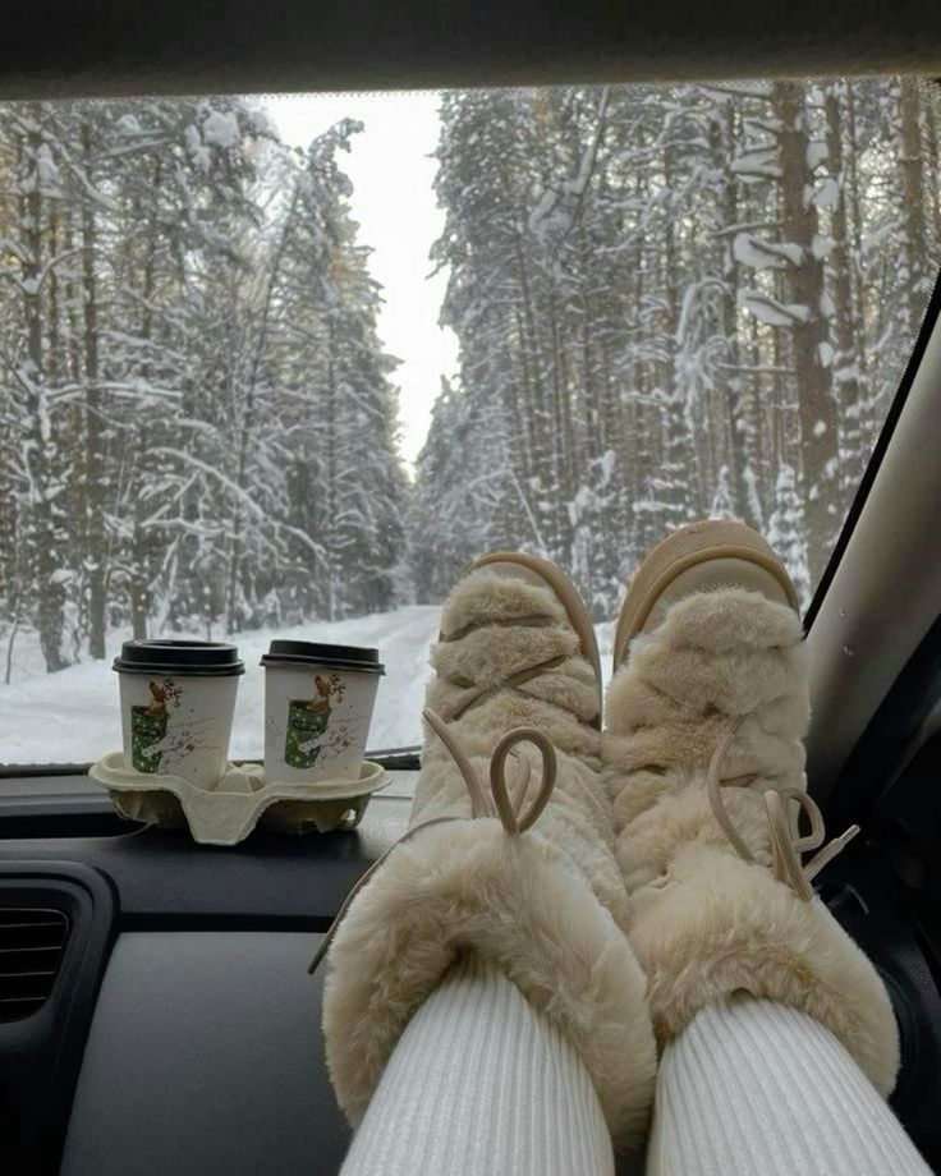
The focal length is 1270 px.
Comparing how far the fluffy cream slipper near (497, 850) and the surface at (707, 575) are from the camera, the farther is the surface at (707, 575).
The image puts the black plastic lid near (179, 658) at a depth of 0.780 m.
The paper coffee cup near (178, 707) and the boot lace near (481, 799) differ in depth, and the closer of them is the boot lace.
